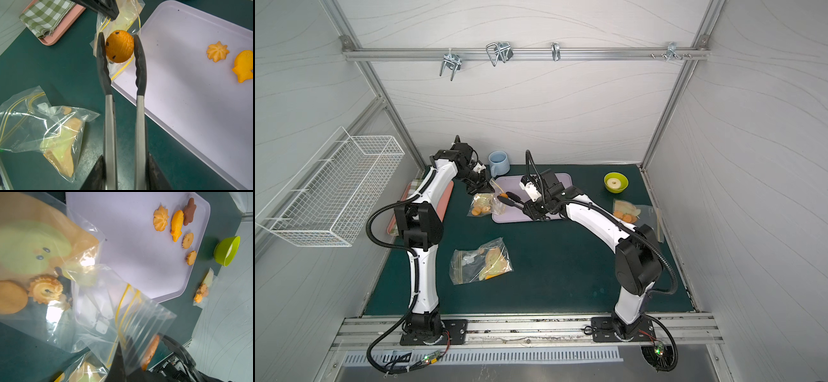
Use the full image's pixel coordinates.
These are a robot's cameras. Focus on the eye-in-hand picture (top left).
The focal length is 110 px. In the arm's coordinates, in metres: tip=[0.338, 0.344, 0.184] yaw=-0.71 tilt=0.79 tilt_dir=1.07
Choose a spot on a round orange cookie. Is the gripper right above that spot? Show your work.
Round orange cookie: pixel (119, 46)
Where the gripper would land: (125, 163)
Gap right in the picture: about -0.005 m
Gap up in the picture: about 0.104 m
Picture right, in the arm's axes = (cos(yaw), sin(yaw)) = (cos(-0.71), sin(-0.71)) = (0.758, -0.652)
Picture up, in the arm's axes = (-sin(yaw), cos(yaw)) = (0.652, 0.758)
Move = gap right * picture right + gap up * picture up = -0.005 * (0.758, -0.652) + 0.104 * (0.652, 0.758) = (0.064, 0.082) m
Goal = tip + move = (0.338, 0.344) + (0.064, 0.082) = (0.402, 0.426) m
Length of the move = sqrt(0.064^2 + 0.082^2) = 0.104 m
Lined up (within 0.02 m)? 0.104 >= 0.02, so no
